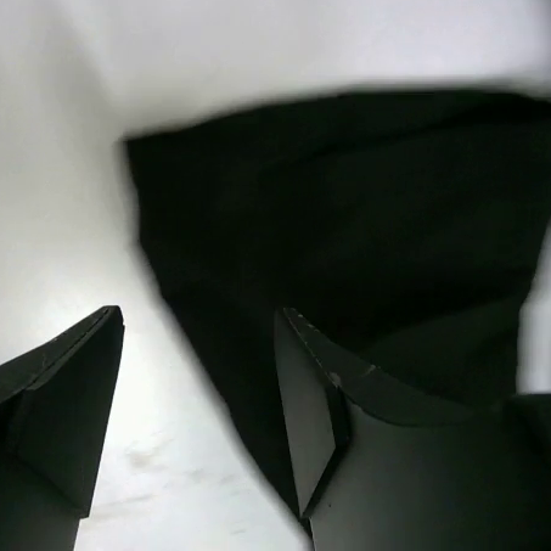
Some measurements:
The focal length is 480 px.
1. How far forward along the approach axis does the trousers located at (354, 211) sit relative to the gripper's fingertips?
7.5 cm.
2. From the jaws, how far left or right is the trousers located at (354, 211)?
Right 6.6 cm.
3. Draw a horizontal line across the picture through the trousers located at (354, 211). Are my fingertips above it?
No.
